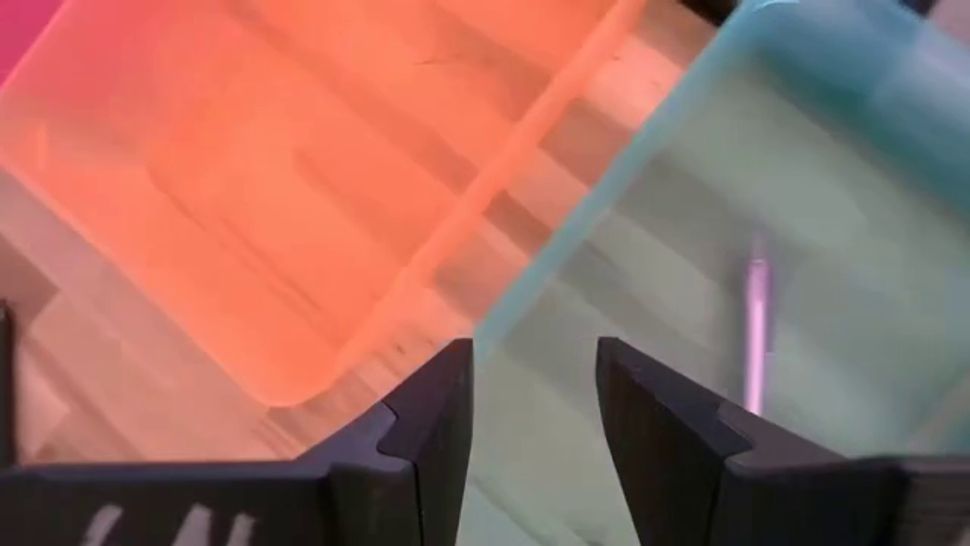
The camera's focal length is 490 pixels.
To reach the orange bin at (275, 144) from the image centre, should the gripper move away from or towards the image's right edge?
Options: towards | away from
away from
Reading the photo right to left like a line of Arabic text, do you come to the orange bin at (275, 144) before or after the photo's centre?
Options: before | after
after
